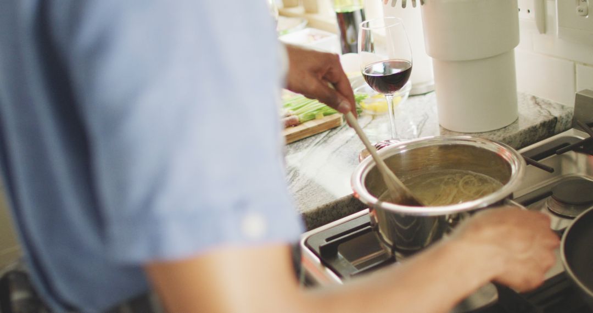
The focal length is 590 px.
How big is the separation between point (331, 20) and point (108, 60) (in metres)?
1.96

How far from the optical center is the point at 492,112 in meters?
1.16

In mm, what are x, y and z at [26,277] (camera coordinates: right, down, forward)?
(-287, 129, 630)

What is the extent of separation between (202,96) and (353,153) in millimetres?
900

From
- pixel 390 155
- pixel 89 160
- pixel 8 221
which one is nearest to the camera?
pixel 89 160

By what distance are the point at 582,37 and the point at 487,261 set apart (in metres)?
0.71

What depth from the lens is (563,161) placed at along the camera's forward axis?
3.51 ft

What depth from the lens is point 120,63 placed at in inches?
14.3

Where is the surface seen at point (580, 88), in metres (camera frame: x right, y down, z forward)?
(0.56, -0.13, 1.17)

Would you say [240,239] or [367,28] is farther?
[367,28]

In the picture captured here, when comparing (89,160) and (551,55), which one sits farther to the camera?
(551,55)

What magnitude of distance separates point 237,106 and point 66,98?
0.17 metres

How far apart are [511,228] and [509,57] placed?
617 millimetres

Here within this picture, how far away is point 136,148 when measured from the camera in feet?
1.19

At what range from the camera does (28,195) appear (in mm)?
492

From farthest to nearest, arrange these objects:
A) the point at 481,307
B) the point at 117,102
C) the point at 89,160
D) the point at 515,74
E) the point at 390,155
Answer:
the point at 515,74 > the point at 390,155 > the point at 481,307 > the point at 89,160 > the point at 117,102

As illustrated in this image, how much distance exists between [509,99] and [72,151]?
0.93 m

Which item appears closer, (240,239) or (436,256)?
(240,239)

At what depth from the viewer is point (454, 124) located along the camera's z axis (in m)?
1.21

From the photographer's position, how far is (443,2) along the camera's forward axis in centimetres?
106

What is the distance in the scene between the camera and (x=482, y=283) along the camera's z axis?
1.84 feet

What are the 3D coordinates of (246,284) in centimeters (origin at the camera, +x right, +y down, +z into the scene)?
(-3, 8, 39)

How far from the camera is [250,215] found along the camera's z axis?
380mm
